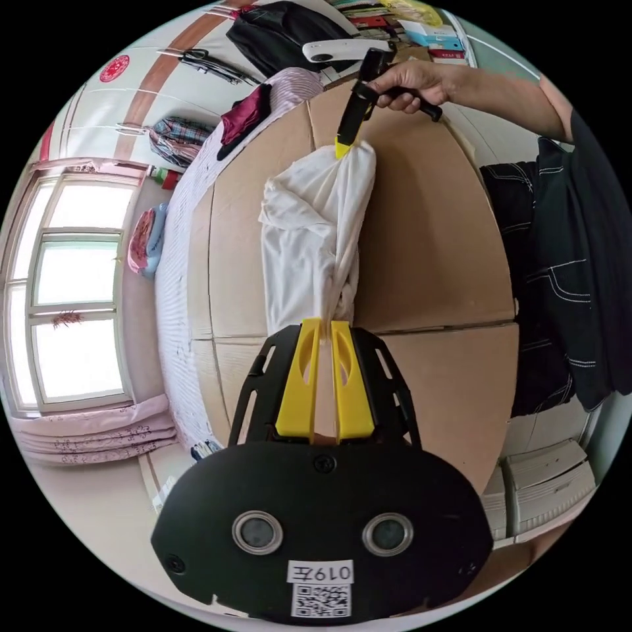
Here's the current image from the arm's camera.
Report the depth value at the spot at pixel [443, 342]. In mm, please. 232
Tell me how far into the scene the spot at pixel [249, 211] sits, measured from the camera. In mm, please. 489
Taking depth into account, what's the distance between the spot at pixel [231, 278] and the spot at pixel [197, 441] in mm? 1486
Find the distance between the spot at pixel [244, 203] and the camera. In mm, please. 508
